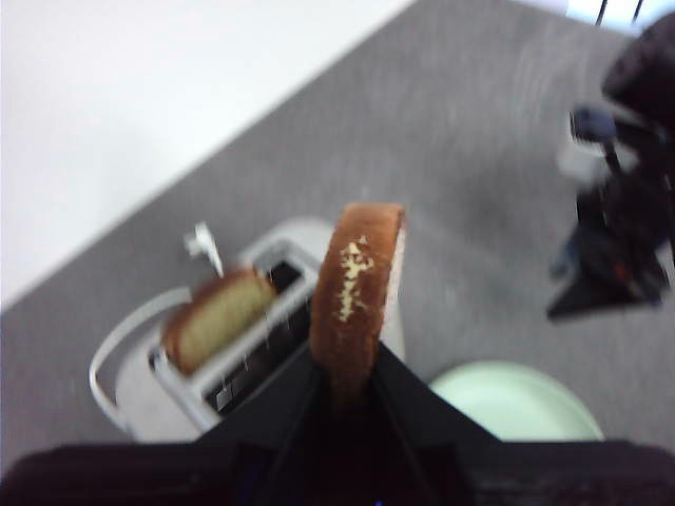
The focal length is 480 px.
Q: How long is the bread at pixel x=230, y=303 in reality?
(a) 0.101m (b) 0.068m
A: a
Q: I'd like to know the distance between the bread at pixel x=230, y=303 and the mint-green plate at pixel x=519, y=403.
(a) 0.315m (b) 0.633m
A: a
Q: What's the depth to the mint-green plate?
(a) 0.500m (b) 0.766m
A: a
